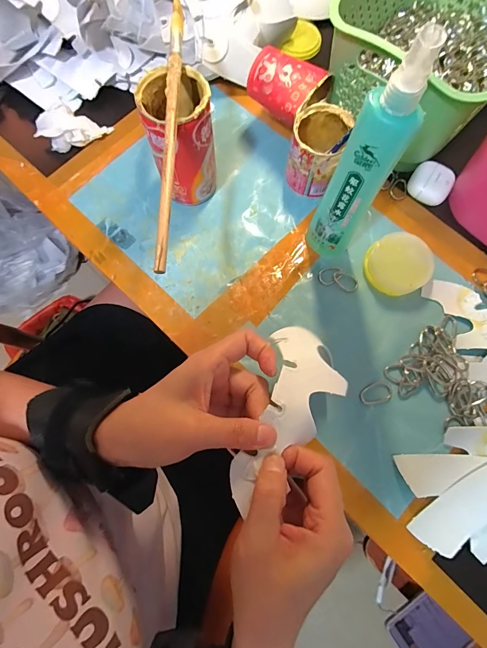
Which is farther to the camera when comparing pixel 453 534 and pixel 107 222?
pixel 107 222

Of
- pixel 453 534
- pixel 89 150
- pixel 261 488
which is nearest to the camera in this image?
pixel 261 488

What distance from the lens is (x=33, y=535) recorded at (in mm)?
212

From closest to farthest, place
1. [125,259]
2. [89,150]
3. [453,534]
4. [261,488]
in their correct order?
[261,488]
[453,534]
[125,259]
[89,150]

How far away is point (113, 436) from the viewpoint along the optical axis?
0.219 metres

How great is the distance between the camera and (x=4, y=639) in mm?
175

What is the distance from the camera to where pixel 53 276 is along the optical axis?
3.572 feet

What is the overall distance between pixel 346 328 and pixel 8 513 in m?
0.321

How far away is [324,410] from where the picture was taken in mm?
346

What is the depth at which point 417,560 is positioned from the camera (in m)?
0.309

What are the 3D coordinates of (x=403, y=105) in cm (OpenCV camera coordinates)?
(10.1, -13.7, 21.2)

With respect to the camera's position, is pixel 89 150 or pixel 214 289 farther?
pixel 89 150

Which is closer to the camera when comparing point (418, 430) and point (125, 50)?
point (418, 430)

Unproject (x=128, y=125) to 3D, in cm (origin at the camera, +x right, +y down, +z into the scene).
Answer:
(-14.8, -25.7, 43.7)

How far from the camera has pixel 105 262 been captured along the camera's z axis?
1.268ft

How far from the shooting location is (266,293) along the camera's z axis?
14.93 inches

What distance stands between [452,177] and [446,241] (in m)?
0.072

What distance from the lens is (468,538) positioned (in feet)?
1.005

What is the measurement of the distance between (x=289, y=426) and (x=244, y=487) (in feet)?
0.165

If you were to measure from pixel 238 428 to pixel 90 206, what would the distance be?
330 millimetres

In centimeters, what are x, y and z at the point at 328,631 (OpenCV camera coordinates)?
(24.4, 87.8, 96.6)

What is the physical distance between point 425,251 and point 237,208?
21.3cm

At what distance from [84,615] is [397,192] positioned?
0.482 meters
